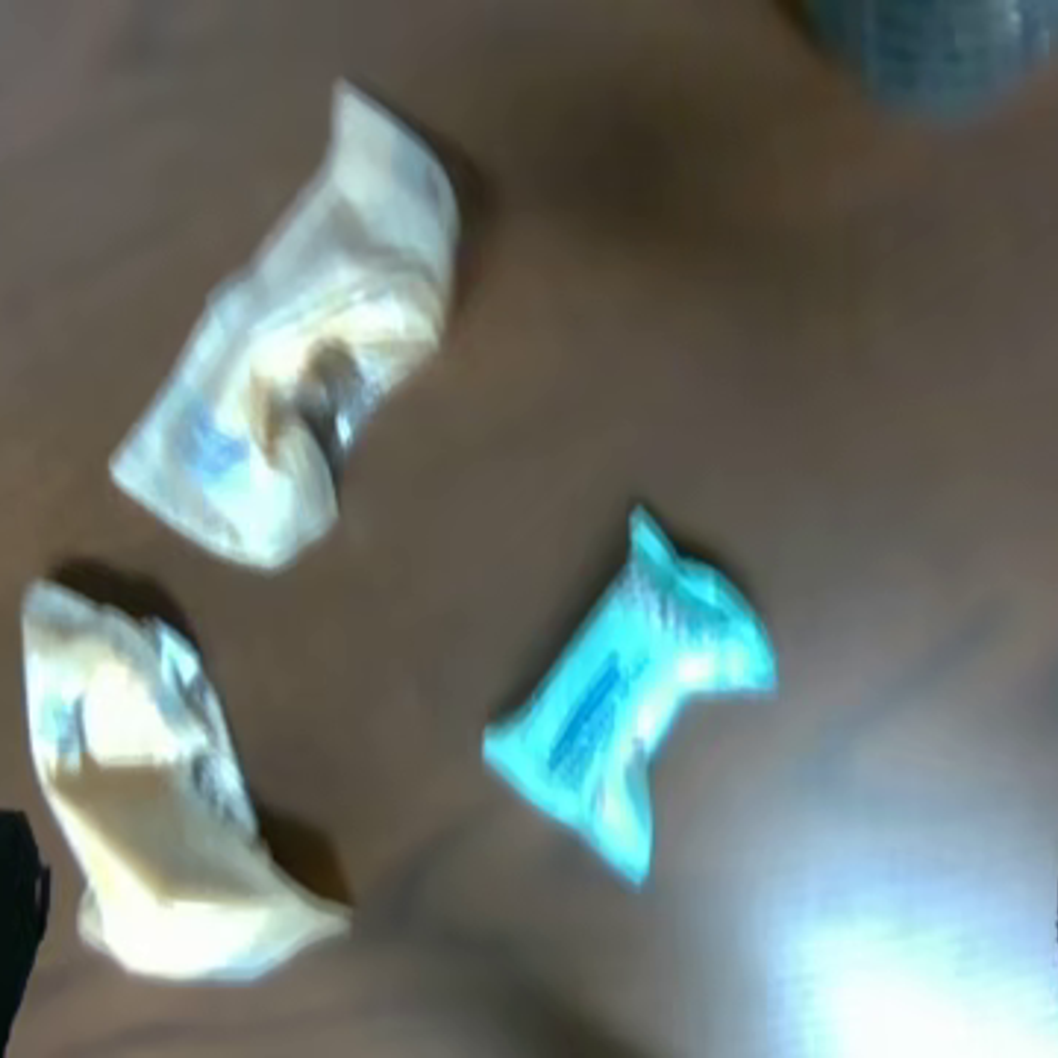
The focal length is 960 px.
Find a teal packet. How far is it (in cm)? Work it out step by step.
Pixel: (671, 645)
Edges: (555, 818), (718, 577)
Apparent size = √((718 - 555)² + (818 - 577)²) = 291 px
True size ≈ 11.8 cm
Distance from the camera = focal length · true size / apparent size = 960 · 11.8 / 291 = 38.9 cm
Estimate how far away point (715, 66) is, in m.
0.418
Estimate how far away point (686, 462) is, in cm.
41.2
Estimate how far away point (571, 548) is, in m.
0.424
